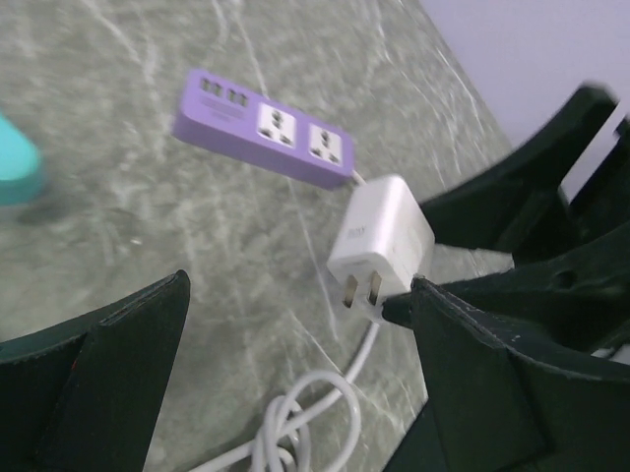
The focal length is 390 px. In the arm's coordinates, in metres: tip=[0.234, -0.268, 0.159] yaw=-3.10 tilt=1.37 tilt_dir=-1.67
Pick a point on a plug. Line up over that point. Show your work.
Plug: pixel (386, 240)
Spot straight below the gripper: (189, 341)
Error right in the picture ≈ 0.039 m
Error up in the picture ≈ 0.025 m
Picture right, in the arm's axes = (cos(yaw), sin(yaw)) = (cos(-3.10), sin(-3.10)) = (-0.999, -0.042)
Picture up, in the arm's axes = (-sin(yaw), cos(yaw)) = (0.042, -0.999)
Move = error right × picture right + error up × picture up = 0.039 × (-0.999, -0.042) + 0.025 × (0.042, -0.999) = (-0.038, -0.027) m
Goal = tip + move = (0.234, -0.268) + (-0.038, -0.027) = (0.196, -0.295) m
Distance to move = √((-0.038)² + (-0.027)²) = 0.047 m
Already lined up (within 0.02 m)? 0.047 ≥ 0.02, so no
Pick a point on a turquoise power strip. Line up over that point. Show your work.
Turquoise power strip: pixel (21, 161)
Spot straight below the gripper: (189, 341)
Error right in the picture ≈ -0.110 m
Error up in the picture ≈ 0.063 m
Picture right, in the arm's axes = (cos(yaw), sin(yaw)) = (cos(-3.10), sin(-3.10)) = (-0.999, -0.042)
Picture up, in the arm's axes = (-sin(yaw), cos(yaw)) = (0.042, -0.999)
Move = error right × picture right + error up × picture up = -0.110 × (-0.999, -0.042) + 0.063 × (0.042, -0.999) = (0.113, -0.058) m
Goal = tip + move = (0.234, -0.268) + (0.113, -0.058) = (0.347, -0.326) m
Distance to move = √(0.113² + (-0.058)²) = 0.127 m
Already lined up (within 0.02 m)? 0.127 ≥ 0.02, so no
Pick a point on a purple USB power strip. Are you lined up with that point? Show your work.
Purple USB power strip: pixel (223, 118)
Spot straight below the gripper: (189, 341)
Error right in the picture ≈ -0.009 m, ignoring height (the point only appears right of the landing spot because of the viewpoint)
Error up in the picture ≈ 0.163 m
Picture right, in the arm's axes = (cos(yaw), sin(yaw)) = (cos(-3.10), sin(-3.10)) = (-0.999, -0.042)
Picture up, in the arm's axes = (-sin(yaw), cos(yaw)) = (0.042, -0.999)
Move = error right × picture right + error up × picture up = -0.009 × (-0.999, -0.042) + 0.163 × (0.042, -0.999) = (0.016, -0.162) m
Goal = tip + move = (0.234, -0.268) + (0.016, -0.162) = (0.250, -0.430) m
Distance to move = √(0.016² + (-0.162)²) = 0.163 m
Lined up (within 0.02 m)? 0.163 ≥ 0.02, so no
